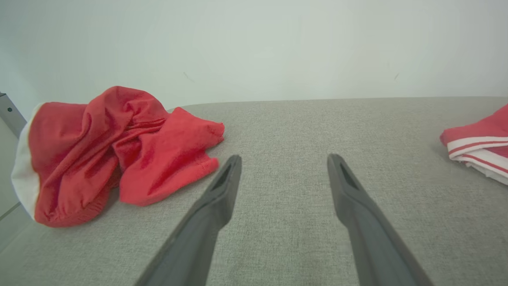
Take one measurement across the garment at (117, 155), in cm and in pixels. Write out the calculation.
Actual size ≈ 12.2 cm
Opposite edges: (103, 92), (129, 203)
Size in pixels = √((129 - 103)² + (203 - 92)²) = 114 px
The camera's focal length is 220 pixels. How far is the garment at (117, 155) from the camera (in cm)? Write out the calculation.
Depth = focal length × actual size / size in pixels = 220 × 12.2 / 114 = 23.5 cm
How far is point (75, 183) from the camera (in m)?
0.204
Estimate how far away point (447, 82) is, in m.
0.579
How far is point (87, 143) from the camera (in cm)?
21.0
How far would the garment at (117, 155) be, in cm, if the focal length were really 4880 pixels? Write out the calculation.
Depth = focal length × actual size / size in pixels = 4880 × 12.2 / 114 = 522.2 cm
